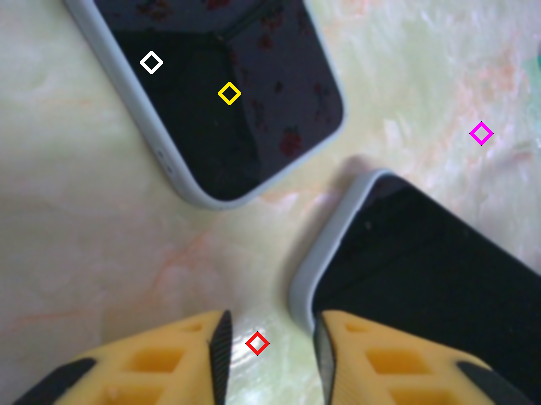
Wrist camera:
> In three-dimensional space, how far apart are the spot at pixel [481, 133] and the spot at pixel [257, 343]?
8.7 inches
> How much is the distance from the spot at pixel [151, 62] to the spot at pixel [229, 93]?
0.9 inches
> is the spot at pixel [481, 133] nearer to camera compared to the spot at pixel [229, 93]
no
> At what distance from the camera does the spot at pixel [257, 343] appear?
4.2 inches
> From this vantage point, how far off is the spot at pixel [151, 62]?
3.2 inches
